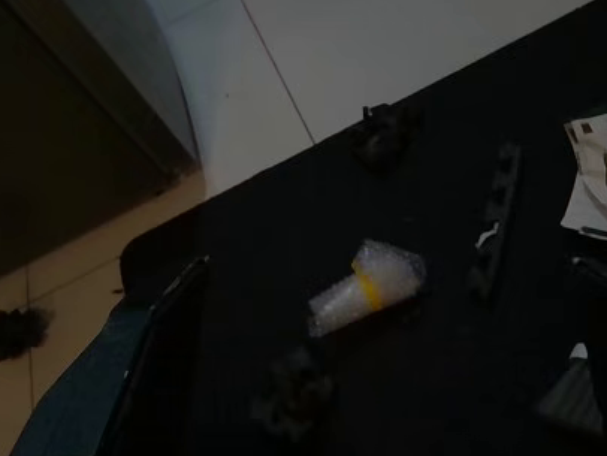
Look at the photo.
How far are pixel (567,157) and the plastic wad near (368,287) from each other? I need it in m. Round it. Reply in plain English.
It's about 0.27 meters.
Say the depth of the plastic wad near (368,287). I need it in m. Round it. Reply in plain English.
0.60 meters or so.
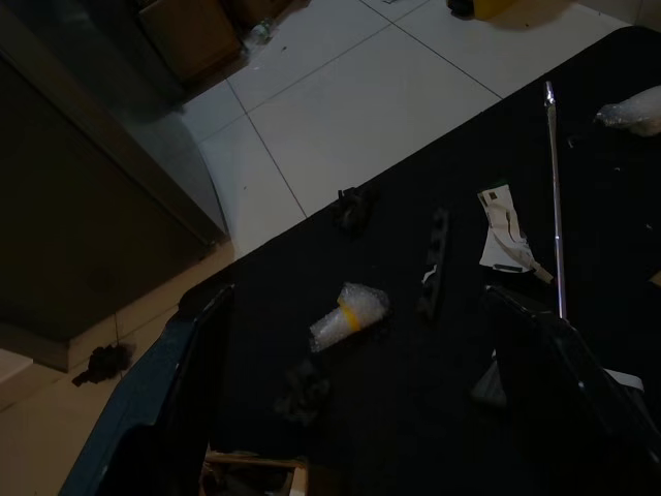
How far are pixel (283,337) and pixel (199,133) from each other? I need it in m. Round it. Reply in plain English.
It's about 0.67 meters.
Say the depth of pixel (283,337). I need it in m. Round it. Reply in plain English.
0.68 meters or so.
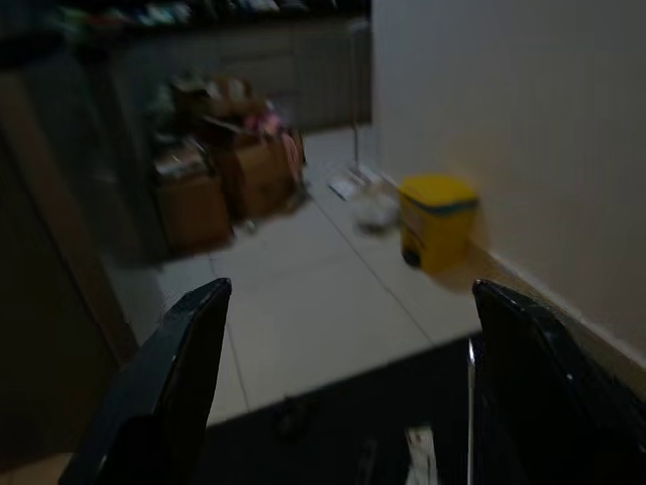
How far are pixel (195,338) and pixel (561,129) from each other? I need it in m. Round it. Reply in plain English.
It's about 0.97 meters.
Say the depth of pixel (561,129). I need it in m. Round it. Reply in plain English.
0.85 meters or so.
